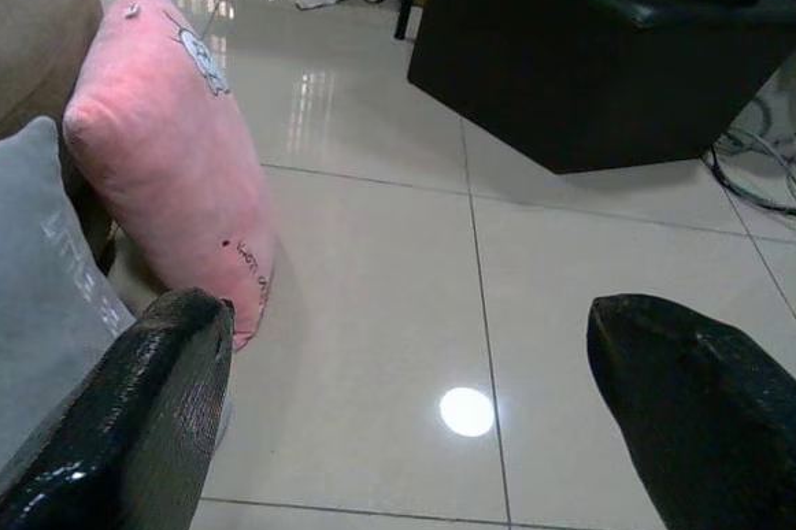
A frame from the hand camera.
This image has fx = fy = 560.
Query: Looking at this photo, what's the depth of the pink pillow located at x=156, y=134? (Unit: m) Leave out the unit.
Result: 0.489
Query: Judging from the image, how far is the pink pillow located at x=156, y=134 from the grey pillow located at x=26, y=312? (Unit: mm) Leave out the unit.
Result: 201
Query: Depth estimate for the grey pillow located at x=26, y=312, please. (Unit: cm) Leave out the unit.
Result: 35.6
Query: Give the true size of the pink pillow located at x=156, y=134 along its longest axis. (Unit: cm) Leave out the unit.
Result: 33.1
